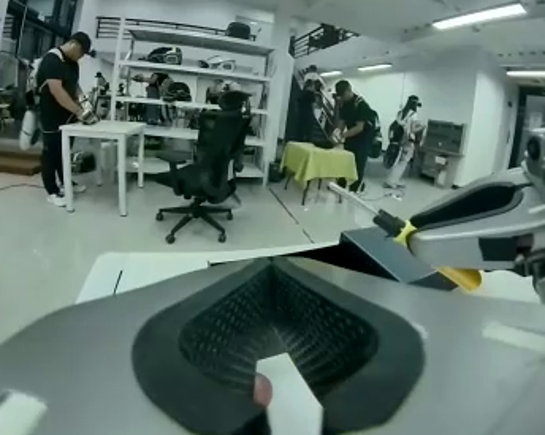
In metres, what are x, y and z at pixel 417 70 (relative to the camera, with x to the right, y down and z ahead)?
(3.241, -3.001, 4.020)

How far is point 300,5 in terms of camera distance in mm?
2561

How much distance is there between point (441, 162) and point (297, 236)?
11.887 feet

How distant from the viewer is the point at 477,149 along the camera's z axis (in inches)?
147.70

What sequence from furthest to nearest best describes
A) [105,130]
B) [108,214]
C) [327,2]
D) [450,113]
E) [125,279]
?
1. [450,113]
2. [327,2]
3. [108,214]
4. [105,130]
5. [125,279]

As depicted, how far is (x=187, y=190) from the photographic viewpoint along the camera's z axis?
5.499 ft

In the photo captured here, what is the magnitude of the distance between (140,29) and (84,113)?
49.00 inches

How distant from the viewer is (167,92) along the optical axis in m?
2.42

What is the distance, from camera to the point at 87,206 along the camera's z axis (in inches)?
76.21

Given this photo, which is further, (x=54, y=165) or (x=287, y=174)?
(x=287, y=174)

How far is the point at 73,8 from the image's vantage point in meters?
3.85

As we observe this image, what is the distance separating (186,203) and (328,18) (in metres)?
3.40

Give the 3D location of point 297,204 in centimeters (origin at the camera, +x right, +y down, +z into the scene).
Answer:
(28.2, -14.0, 278.0)

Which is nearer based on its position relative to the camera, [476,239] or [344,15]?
[476,239]

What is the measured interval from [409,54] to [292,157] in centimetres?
407.4

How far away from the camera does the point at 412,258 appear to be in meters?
0.35

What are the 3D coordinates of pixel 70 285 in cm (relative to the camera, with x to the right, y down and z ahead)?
(-114.4, 47.1, 118.5)

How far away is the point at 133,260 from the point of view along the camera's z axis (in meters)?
0.38

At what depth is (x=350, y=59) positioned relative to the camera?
4804 millimetres

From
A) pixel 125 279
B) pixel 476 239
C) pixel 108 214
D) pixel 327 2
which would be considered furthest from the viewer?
pixel 327 2

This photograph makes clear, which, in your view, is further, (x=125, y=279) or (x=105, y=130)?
(x=105, y=130)

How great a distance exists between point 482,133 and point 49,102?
258.16 inches

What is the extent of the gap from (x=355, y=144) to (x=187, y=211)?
7.496 feet
